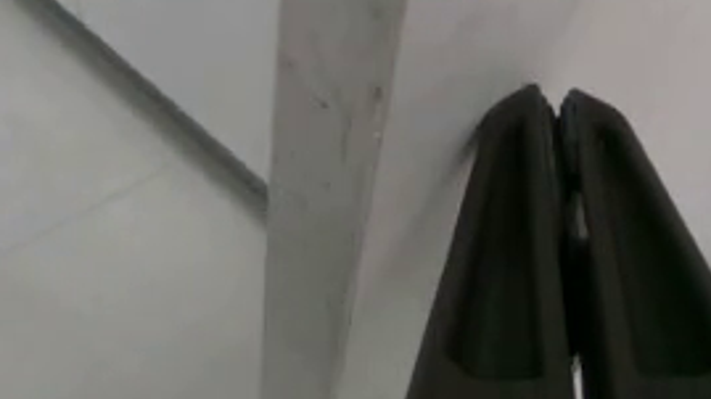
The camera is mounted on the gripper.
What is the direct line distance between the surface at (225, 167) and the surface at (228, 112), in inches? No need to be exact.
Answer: I get 3 in.
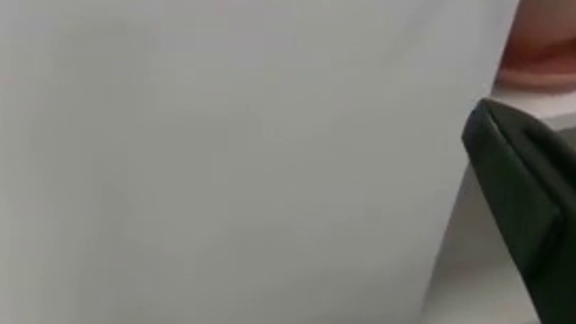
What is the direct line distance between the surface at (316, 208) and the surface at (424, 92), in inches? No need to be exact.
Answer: I get 4 in.
